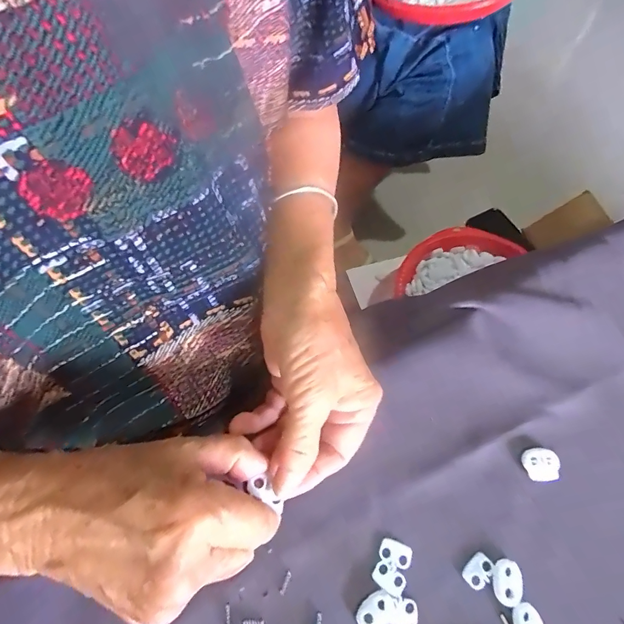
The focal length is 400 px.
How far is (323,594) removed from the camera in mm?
227

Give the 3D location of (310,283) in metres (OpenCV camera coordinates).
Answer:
(-0.001, -0.016, 0.229)

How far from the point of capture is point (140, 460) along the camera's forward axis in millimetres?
180

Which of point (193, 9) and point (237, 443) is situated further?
point (237, 443)

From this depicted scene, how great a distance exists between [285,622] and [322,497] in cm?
6.7

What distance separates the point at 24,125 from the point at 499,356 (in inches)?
11.59

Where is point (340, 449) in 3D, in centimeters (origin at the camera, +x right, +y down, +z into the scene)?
(1.7, 8.1, 23.6)

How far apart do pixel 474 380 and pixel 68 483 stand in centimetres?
24.6

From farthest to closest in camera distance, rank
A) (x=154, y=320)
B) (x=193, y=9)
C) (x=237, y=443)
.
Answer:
(x=154, y=320) → (x=237, y=443) → (x=193, y=9)

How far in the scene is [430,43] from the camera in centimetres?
58.4

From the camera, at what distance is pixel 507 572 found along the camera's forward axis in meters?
0.230

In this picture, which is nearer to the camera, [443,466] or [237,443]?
[237,443]

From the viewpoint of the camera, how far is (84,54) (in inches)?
5.42

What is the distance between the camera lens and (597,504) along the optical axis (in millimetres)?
255

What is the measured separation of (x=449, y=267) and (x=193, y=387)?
1.539 feet

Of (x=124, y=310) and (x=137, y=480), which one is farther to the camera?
(x=124, y=310)

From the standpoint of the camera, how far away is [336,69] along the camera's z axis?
0.820ft

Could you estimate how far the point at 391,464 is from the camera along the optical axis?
26.3cm

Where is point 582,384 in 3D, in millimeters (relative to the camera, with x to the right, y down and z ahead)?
(187, 50, 277)

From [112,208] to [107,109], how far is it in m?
0.040

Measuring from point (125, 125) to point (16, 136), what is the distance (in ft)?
0.123

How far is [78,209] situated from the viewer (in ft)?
0.556

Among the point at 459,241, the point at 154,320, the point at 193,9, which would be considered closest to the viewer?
the point at 193,9
